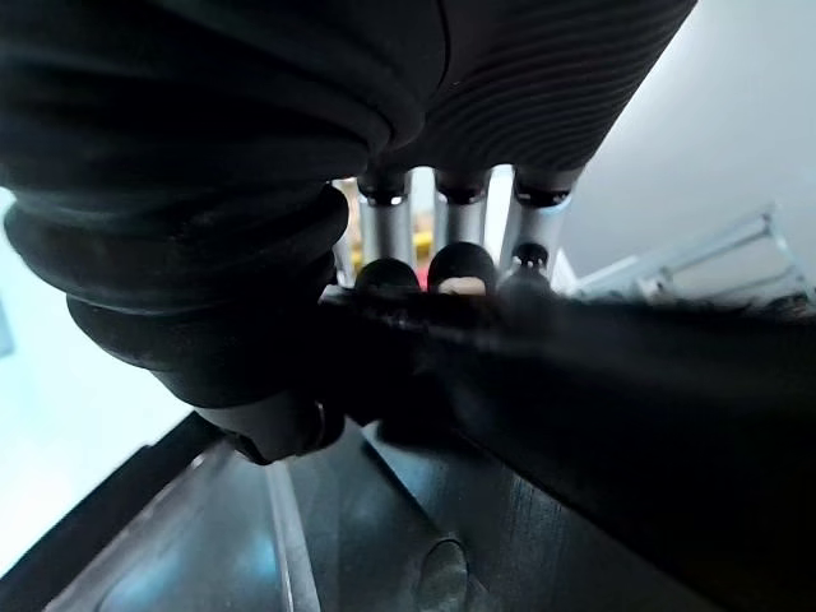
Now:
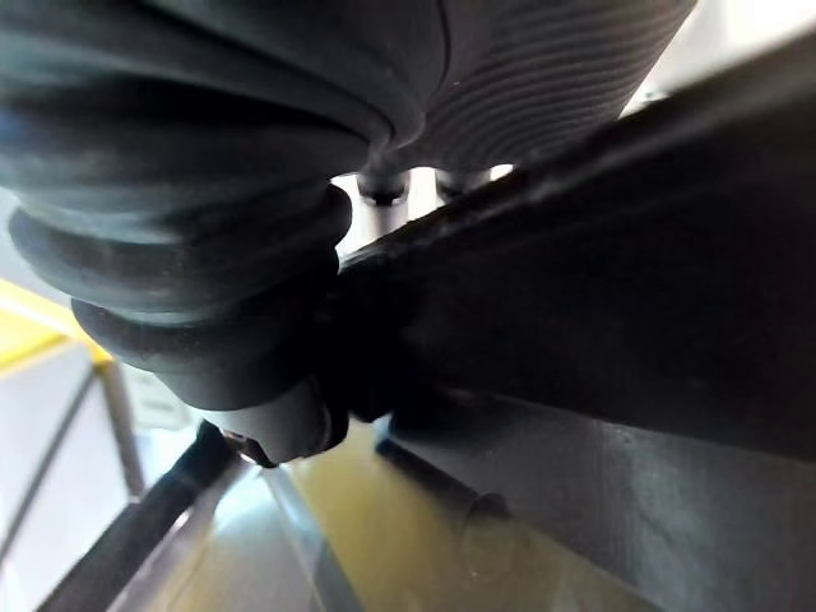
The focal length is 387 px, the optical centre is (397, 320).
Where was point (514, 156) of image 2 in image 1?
on the gripper
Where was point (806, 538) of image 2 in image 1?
out of view
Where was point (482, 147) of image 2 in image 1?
on the gripper
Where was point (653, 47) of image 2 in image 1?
on the gripper
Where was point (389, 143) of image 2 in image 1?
on the gripper
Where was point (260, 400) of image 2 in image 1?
on the gripper
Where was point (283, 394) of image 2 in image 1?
on the gripper
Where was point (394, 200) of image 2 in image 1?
on the gripper
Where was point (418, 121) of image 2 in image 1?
on the gripper
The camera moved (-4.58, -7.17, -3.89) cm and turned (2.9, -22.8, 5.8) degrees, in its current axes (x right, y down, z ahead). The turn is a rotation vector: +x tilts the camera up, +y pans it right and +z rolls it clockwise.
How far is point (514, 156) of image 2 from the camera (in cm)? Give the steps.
Same point in image 1: it moves with the camera, so can't triangulate
Depth by eye ≈ 9.1 cm
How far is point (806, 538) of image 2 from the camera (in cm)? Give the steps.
Same point in image 1: out of view, so can't triangulate
Depth by eye ≈ 5.0 cm
